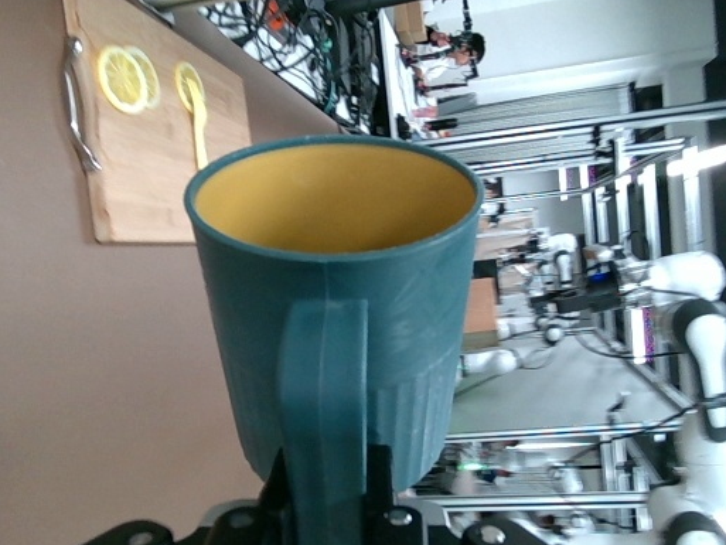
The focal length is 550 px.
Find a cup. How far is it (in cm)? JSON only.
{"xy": [334, 239], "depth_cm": 19.4}
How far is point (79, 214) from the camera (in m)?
0.457
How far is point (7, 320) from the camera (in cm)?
38.1
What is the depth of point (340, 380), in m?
0.112
